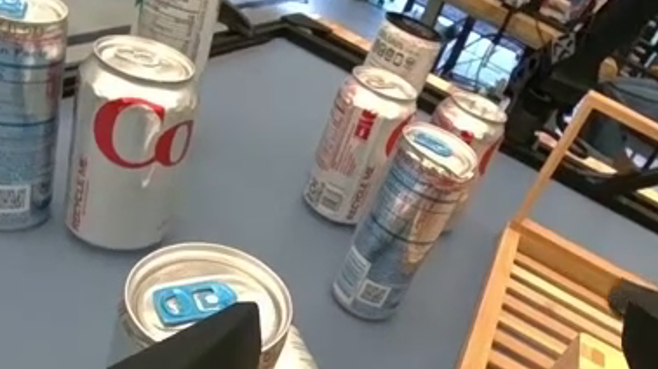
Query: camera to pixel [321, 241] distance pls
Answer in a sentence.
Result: In camera coordinates, pixel [321, 241] has a depth of 0.454 metres.
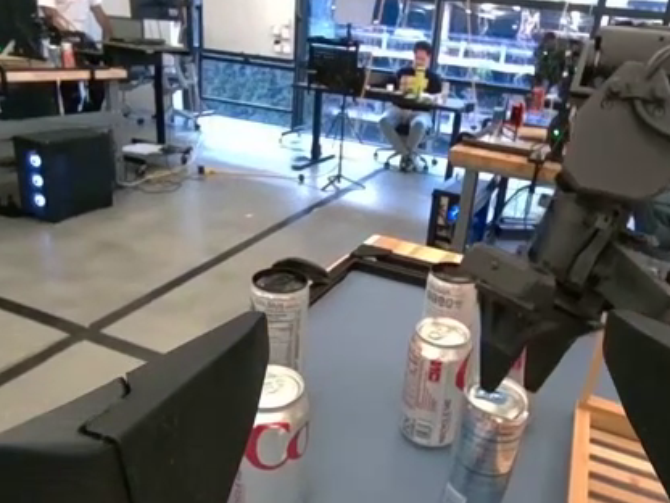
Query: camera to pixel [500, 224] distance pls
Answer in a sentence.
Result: In camera coordinates, pixel [500, 224] has a depth of 2.452 metres.
